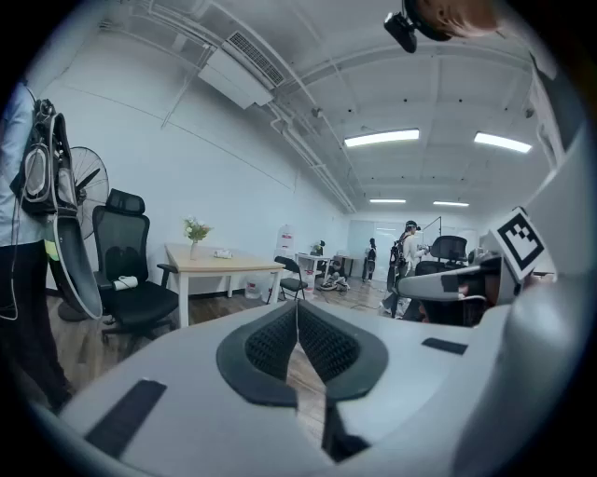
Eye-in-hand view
Query: Tell me which of the point at (242, 197) and the point at (298, 228) sits nearer to the lens. Use a full sentence.
Result: Of the point at (242, 197) and the point at (298, 228), the one in front from the camera's view is the point at (242, 197).
Query: Give me the range from the camera to the point at (378, 186). Measure in meters. Roughly is fine. Use a full sentence.
Result: The camera sees the point at (378, 186) at a depth of 4.4 m.
Query: Which of these two is further from the camera: the point at (224, 123), the point at (215, 257)? Use a full sentence.
Result: For the point at (224, 123) versus the point at (215, 257), the deeper object is the point at (224, 123).
Query: Find the depth of the point at (230, 300). Measure in meters. Roughly is fine. Use a full sentence.
Result: The distance from the camera to the point at (230, 300) is 1.8 m.
